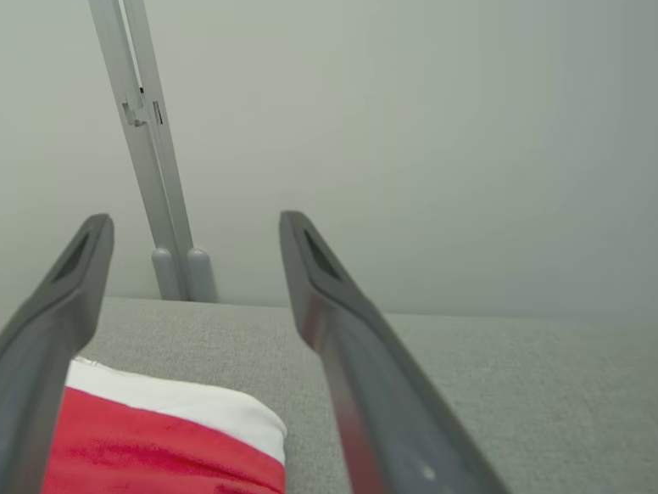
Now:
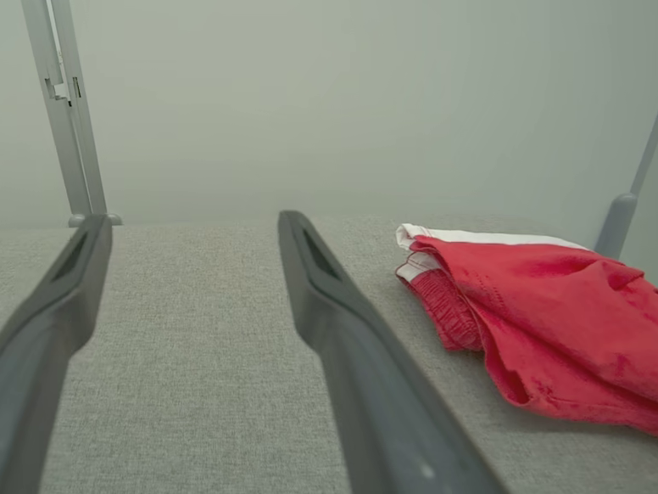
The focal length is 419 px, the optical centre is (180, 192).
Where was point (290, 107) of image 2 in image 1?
[434, 132]
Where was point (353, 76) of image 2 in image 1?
[534, 91]
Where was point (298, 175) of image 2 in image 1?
[439, 218]
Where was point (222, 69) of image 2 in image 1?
[339, 84]
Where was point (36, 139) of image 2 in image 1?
[115, 166]
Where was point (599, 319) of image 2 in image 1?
out of view
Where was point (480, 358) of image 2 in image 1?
out of view
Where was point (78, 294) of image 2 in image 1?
on the gripper
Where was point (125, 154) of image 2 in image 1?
[213, 185]
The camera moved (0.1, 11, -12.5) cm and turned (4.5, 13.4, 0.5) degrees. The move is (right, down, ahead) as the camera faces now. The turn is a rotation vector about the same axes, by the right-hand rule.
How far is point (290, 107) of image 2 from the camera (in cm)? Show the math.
Match in image 1: (434, 132)
Lens distortion: small
Without the rotation = (434, 132) rotated by (-4.5, -13.4, -0.5) degrees = (313, 168)
Parallax in y = 168 - 107 = 61 px
Pixels from centre = 168 - 192 = -24 px
Depth = (focal length * move down - pixels from centre * move ahead) / parallax = (419 * 11 - (-24) * (-12.5)) / 61 = (4609 - 300) / 61 = 4309 / 61 = 70.6 cm
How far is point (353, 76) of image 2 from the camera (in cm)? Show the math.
Match in image 1: (534, 91)
Lens distortion: too large to triangulate
Estimated depth ≈ 67.8 cm
